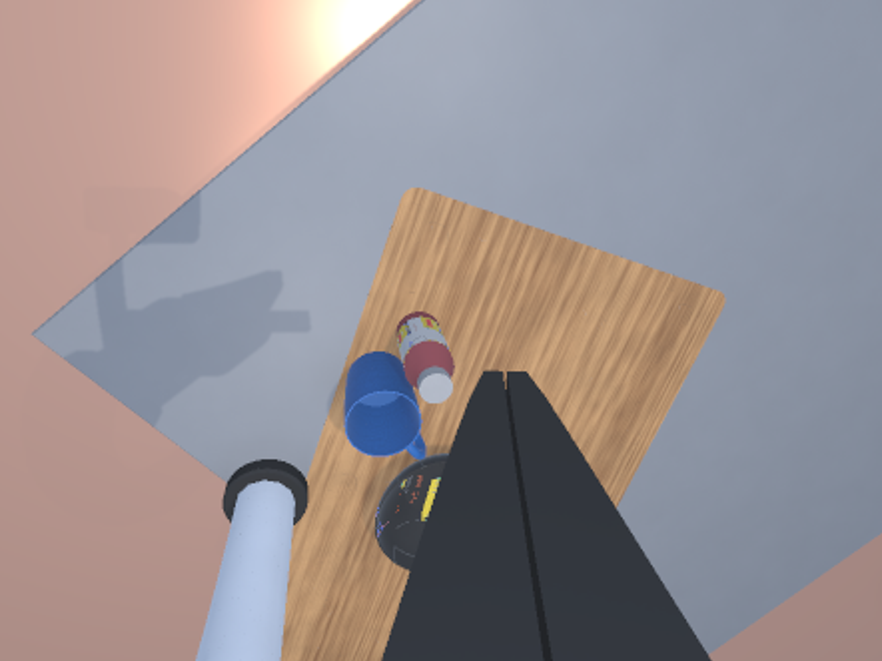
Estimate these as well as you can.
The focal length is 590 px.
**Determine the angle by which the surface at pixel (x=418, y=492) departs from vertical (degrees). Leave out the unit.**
89

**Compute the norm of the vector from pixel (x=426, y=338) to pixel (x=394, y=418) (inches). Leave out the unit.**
4.5

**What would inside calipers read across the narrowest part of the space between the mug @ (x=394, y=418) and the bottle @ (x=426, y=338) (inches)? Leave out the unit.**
0.4

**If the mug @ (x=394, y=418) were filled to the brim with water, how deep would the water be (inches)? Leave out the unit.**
3.4

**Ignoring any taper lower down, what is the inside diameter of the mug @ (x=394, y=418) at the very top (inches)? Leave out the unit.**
2.7

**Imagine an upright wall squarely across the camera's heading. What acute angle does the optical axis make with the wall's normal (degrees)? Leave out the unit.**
64

